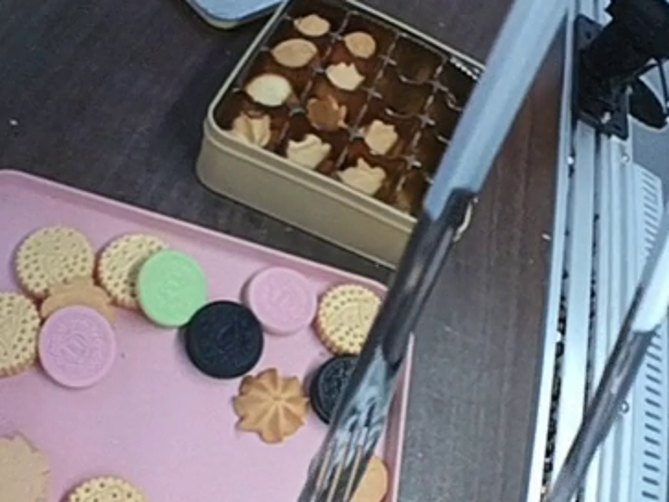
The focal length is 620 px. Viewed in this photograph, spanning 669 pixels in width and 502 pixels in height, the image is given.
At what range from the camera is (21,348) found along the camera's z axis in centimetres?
31.4

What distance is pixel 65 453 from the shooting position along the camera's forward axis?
303 mm

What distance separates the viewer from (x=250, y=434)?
34.1cm

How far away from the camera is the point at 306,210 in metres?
0.404

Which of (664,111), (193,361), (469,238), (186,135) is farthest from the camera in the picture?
(664,111)

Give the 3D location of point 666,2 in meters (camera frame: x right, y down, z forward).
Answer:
(0.306, -0.246, 0.502)

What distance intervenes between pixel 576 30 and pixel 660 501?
53.5 cm

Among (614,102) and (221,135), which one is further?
(614,102)

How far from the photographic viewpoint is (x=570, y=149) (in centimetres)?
55.9

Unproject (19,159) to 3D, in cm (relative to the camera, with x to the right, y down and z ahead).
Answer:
(-21.4, -6.3, 38.2)

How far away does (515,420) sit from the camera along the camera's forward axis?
0.398 metres

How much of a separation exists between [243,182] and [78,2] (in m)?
0.234

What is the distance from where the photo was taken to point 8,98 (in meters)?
0.401

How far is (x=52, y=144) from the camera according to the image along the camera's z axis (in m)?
0.395

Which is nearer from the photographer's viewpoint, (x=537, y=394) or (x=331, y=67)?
(x=537, y=394)

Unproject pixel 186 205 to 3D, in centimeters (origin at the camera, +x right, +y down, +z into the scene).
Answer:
(-9.8, -3.1, 40.5)

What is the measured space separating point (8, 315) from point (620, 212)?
1.658ft

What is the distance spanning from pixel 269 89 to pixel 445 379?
0.232 meters

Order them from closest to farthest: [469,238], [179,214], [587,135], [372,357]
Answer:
1. [372,357]
2. [179,214]
3. [469,238]
4. [587,135]

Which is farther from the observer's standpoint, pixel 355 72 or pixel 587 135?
pixel 587 135

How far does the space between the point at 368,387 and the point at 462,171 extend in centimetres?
4.8

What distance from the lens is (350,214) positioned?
39.4 centimetres

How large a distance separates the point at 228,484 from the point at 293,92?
264 millimetres
